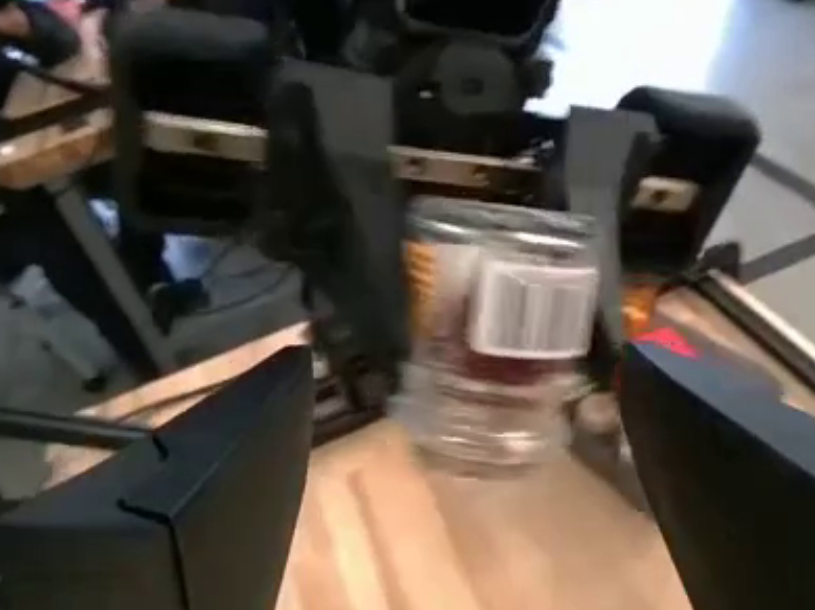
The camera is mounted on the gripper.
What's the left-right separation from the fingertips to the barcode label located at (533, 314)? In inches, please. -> It's 0.5in to the right.
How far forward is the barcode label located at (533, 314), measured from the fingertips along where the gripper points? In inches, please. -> Estimated 0.9in.
